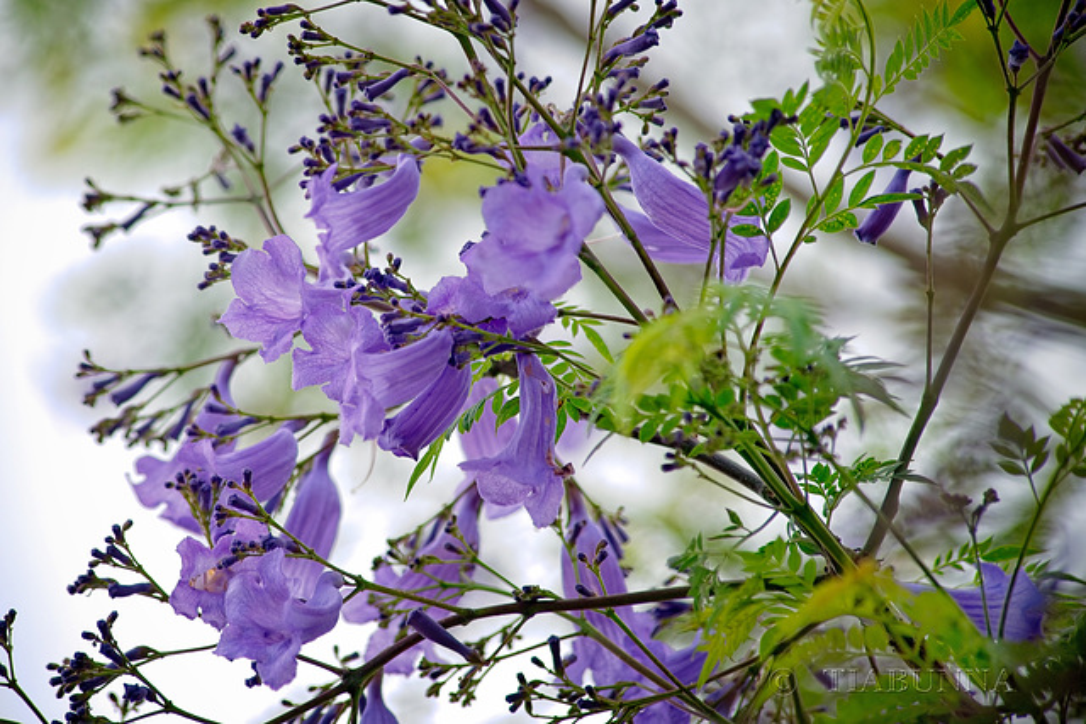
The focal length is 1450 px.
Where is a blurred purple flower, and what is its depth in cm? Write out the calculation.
Position in the image: (682, 217)
Opposite edges: (613, 144), (747, 272)
Span in pixels = sqrt((747 - 613)^2 + (272 - 144)^2) = 185 px
Actual span ≈ 4.8 cm
Depth = focal length * actual span / span in pixels = 1450 * 4.8 / 185 = 37.6 cm
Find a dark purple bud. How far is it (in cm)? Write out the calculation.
Position in the image: (440, 636)
Opposite edges: (408, 614), (481, 662)
Span in pixels = sqrt((481 - 408)^2 + (662 - 614)^2) = 87 px
Actual span ≈ 2.2 cm
Depth = focal length * actual span / span in pixels = 1450 * 2.2 / 87 = 36.7 cm
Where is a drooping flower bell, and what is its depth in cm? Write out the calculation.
Position in the image: (526, 451)
Opposite edges: (531, 521), (537, 358)
Span in pixels = sqrt((537 - 531)^2 + (521 - 358)^2) = 163 px
Actual span ≈ 4.1 cm
Depth = focal length * actual span / span in pixels = 1450 * 4.1 / 163 = 36.5 cm
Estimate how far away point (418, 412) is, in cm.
36.8
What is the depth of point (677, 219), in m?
0.372
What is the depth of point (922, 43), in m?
0.363
